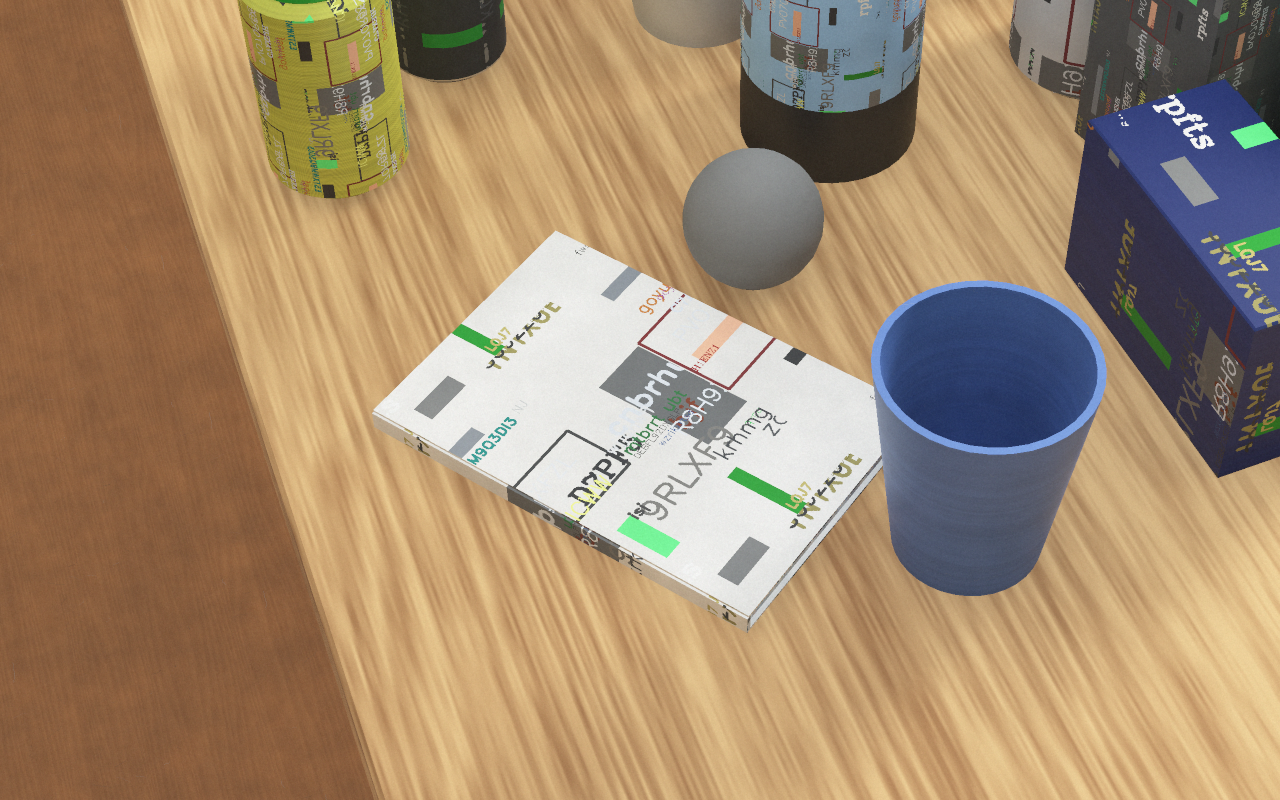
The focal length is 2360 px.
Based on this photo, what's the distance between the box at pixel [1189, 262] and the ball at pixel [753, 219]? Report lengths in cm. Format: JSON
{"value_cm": 16.8}
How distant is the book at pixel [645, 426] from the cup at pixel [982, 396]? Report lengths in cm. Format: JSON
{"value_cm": 13.0}
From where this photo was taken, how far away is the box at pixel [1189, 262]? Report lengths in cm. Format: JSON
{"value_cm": 85.7}
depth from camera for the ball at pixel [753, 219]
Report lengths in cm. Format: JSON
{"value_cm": 91.7}
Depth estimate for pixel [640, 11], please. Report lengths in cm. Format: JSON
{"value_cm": 105.9}
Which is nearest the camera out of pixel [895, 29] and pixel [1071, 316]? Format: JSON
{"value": "pixel [1071, 316]"}
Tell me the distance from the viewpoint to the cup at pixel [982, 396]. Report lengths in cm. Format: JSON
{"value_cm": 86.0}
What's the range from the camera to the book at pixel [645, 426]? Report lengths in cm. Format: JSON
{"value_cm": 90.0}
